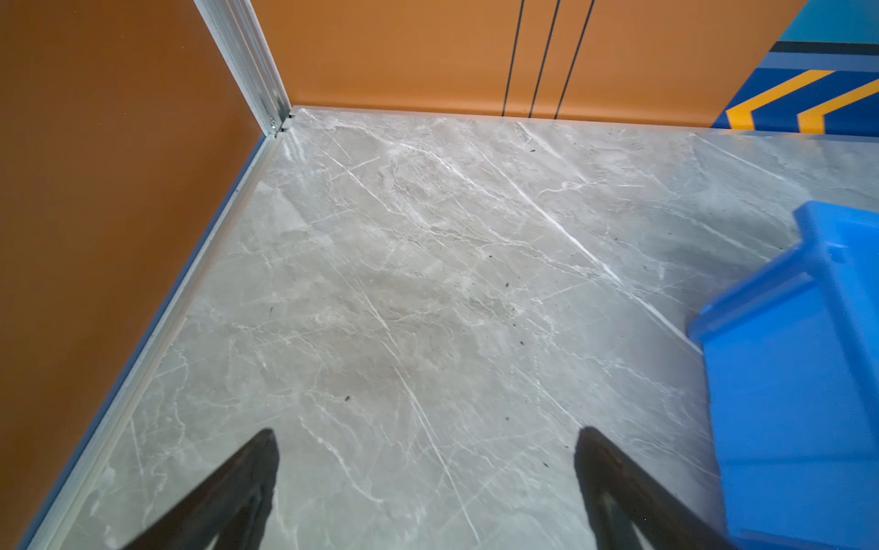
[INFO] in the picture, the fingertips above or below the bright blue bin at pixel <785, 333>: below
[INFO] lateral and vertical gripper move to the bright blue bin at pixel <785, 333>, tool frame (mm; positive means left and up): [-212, -25]
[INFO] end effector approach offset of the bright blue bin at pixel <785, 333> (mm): 82
